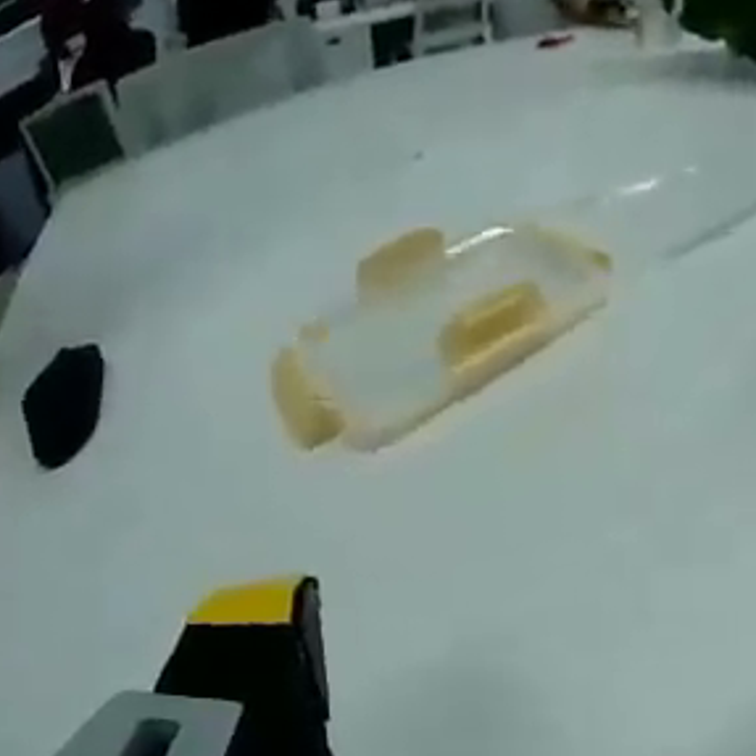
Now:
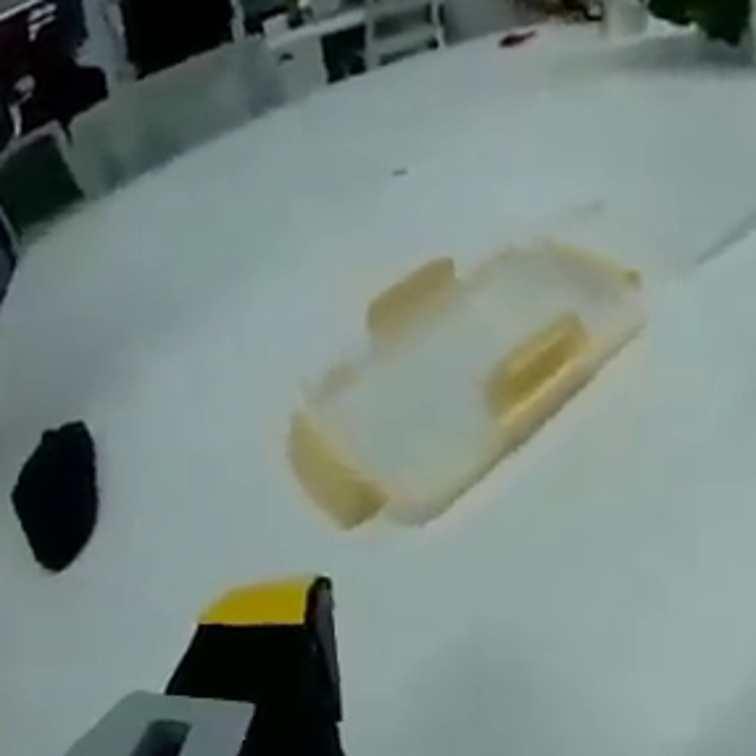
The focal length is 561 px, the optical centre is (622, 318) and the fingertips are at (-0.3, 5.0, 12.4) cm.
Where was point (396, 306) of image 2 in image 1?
[384, 267]
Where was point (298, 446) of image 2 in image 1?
[281, 376]
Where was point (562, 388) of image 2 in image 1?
[519, 347]
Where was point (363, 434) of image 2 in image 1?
[339, 372]
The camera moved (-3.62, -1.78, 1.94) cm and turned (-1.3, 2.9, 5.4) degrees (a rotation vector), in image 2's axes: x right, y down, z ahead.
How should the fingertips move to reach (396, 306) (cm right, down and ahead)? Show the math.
Match in image 1: (384, 267)
Lens distortion: too large to triangulate
Depth ≈ 27.4 cm
Right of the camera ≈ -11.7 cm
Down from the camera ≈ -0.6 cm
From the fingertips = (right, down, depth) − fingertips = (-11.7, -0.6, 27.4) − (-0.3, 5.0, 12.4) = (-11.4, -5.6, 15.0) cm
Between the fingers? no
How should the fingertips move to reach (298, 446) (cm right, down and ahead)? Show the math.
Match in image 1: (281, 376)
Lens distortion: too large to triangulate
Depth ≈ 22.4 cm
Right of the camera ≈ -15.0 cm
Down from the camera ≈ 5.9 cm
From the fingertips = (right, down, depth) − fingertips = (-15.0, 5.9, 22.4) − (-0.3, 5.0, 12.4) = (-14.7, 0.9, 10.0) cm
Between the fingers? no
